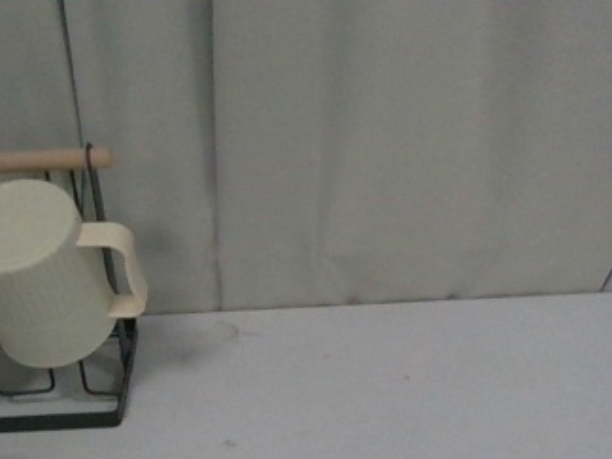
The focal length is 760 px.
### What distance is the spot at pixel column 412, row 335 from the camera at?
It's roughly 0.612m from the lens.

### depth from camera for the spot at pixel column 422, row 408
Estimated at 0.523m.

### How much more distant from the viewpoint is the spot at pixel column 422, row 288 than the spot at pixel column 526, row 401?
0.119m farther.

